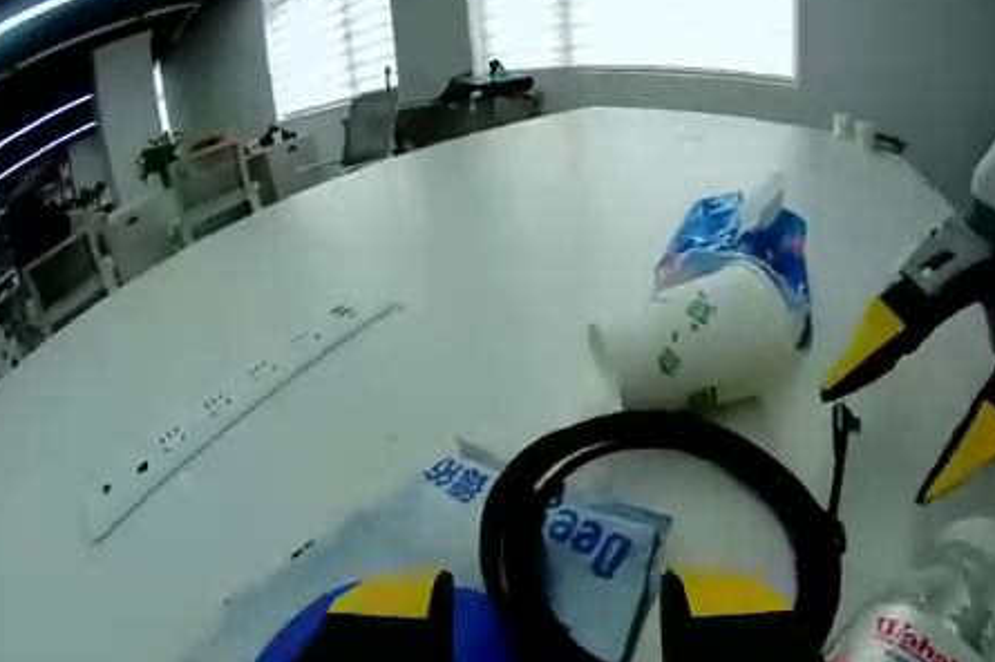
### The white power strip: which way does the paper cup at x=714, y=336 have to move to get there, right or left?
left

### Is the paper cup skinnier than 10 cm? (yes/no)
yes

